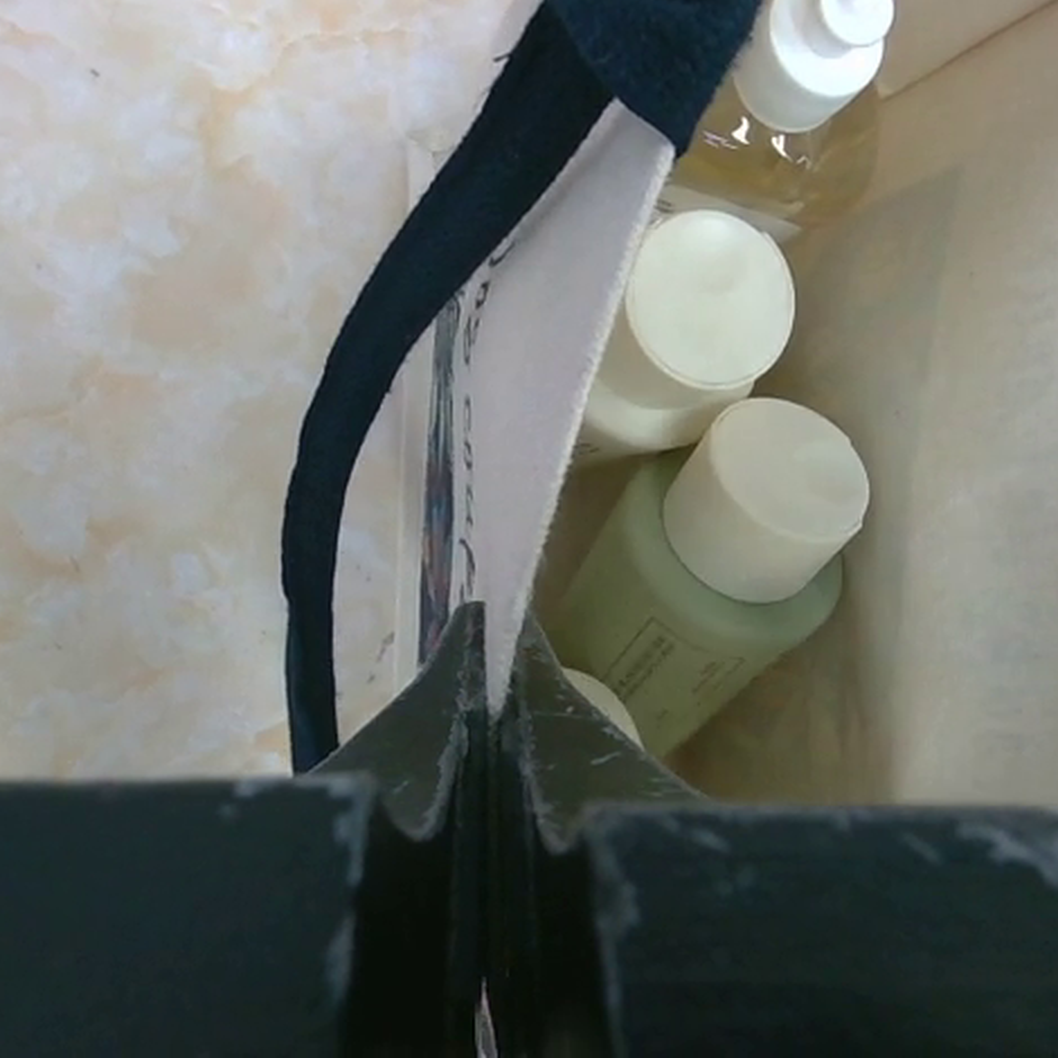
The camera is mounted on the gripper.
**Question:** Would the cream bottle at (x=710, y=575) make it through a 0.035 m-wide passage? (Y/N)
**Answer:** N

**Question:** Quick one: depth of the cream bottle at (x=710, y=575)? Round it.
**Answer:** around 0.24 m

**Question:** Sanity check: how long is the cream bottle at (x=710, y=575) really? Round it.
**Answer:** around 0.11 m

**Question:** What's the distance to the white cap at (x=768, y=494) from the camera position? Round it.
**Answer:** around 0.22 m

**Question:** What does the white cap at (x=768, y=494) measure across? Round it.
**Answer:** around 0.04 m

